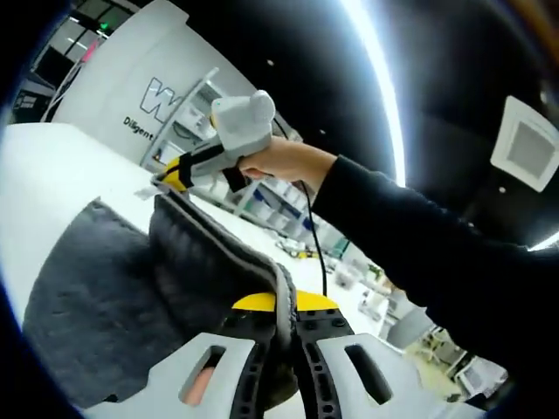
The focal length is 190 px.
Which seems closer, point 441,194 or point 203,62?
point 203,62

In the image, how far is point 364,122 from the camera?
2641mm

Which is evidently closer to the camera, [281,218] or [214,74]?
[214,74]

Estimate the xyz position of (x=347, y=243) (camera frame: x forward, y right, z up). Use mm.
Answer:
(2106, 773, -414)

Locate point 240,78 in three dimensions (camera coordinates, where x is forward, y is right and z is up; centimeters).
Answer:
(242.2, -68.2, 211.9)

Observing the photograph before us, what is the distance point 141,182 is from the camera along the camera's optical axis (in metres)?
0.560

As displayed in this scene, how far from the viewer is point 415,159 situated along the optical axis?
262.4cm

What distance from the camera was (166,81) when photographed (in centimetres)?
168.6

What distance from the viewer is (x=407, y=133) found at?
7.399 ft

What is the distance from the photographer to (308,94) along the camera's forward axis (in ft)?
8.461

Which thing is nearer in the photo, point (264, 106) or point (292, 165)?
point (264, 106)

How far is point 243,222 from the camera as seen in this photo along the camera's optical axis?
1291 mm

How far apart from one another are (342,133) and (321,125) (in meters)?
0.431

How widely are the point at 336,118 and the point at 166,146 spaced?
2690 millimetres

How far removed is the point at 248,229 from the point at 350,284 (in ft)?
2.330

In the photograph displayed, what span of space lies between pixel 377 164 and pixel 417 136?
53.65 inches

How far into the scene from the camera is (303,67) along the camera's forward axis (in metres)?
2.065
